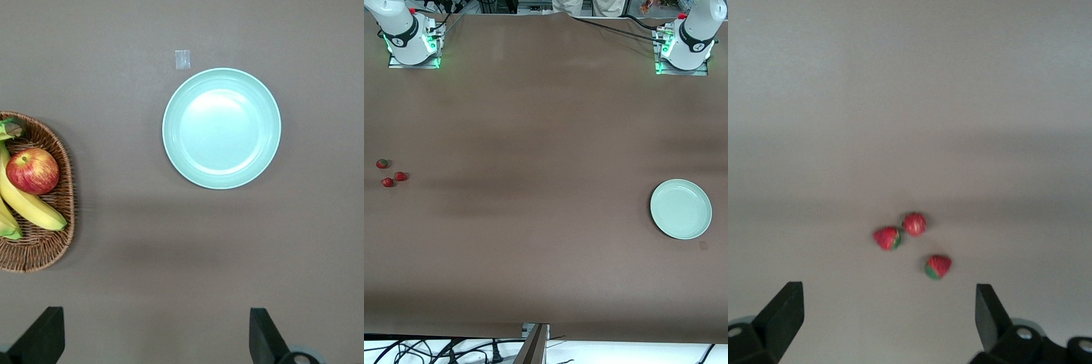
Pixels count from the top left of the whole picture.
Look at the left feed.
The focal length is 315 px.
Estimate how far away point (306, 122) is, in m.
0.544
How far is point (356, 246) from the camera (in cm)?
58.9
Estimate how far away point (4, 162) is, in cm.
50.4
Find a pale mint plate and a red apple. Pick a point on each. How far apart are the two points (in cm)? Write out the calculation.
Pale mint plate: pixel (221, 126), depth ~ 53.8 cm
Red apple: pixel (33, 170), depth ~ 48.7 cm
Difference in the image plane ~ 30.8 cm
Depth difference = 53.8 - 48.7 = 5.1 cm
Distance = sqrt(difference in the image plane**2 + depth difference**2) = sqrt(30.8**2 + 5.1**2) = 31.2 cm
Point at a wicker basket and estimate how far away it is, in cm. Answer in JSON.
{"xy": [36, 248], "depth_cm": 56.9}
